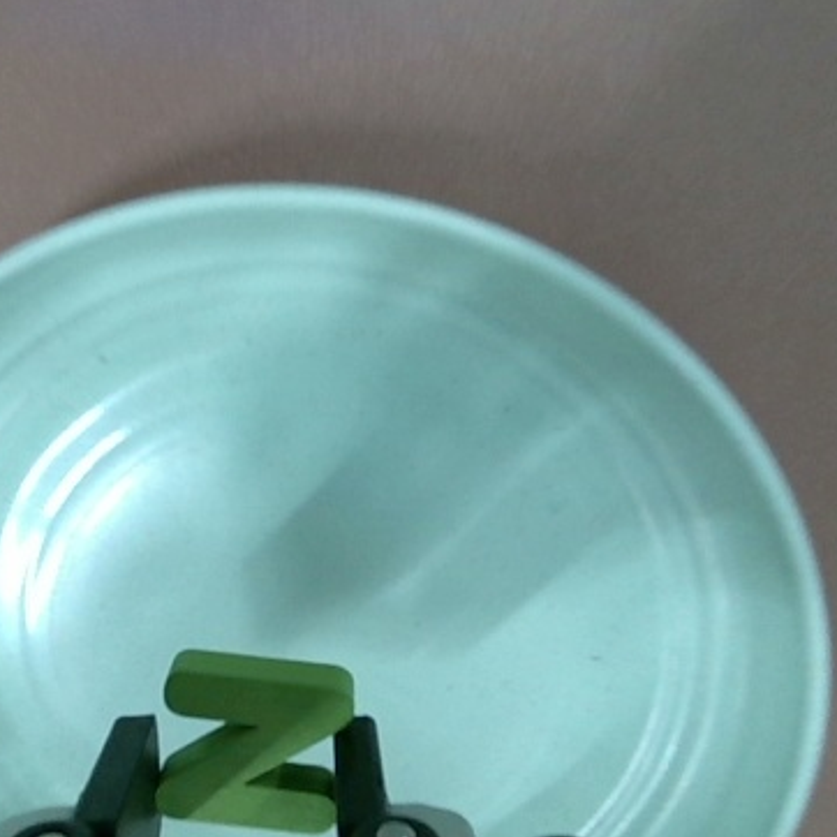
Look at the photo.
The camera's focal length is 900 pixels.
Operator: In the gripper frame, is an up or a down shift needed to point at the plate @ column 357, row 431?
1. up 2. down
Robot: 1.
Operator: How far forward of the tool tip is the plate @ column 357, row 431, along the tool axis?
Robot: 1.7 centimetres.
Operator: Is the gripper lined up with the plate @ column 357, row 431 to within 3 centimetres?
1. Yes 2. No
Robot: 2.
